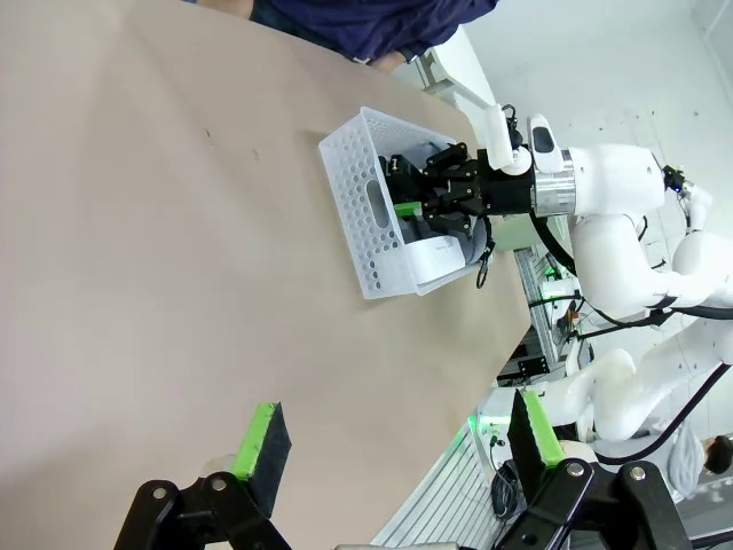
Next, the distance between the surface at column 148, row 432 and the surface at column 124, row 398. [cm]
2.8 cm
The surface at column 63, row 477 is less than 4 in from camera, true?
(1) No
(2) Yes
1
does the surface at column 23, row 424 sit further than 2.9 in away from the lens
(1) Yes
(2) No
1
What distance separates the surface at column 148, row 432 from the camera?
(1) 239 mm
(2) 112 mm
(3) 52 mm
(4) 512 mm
1
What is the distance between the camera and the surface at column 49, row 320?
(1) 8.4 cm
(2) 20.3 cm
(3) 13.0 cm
2
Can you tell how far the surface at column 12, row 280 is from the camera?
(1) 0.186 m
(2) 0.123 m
1
